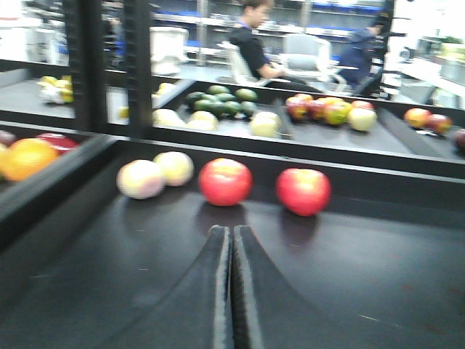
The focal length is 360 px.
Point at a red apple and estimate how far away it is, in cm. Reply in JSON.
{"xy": [415, 116], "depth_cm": 140.0}
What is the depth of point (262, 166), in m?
0.814
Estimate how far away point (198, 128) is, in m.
0.980
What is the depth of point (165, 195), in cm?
74.7
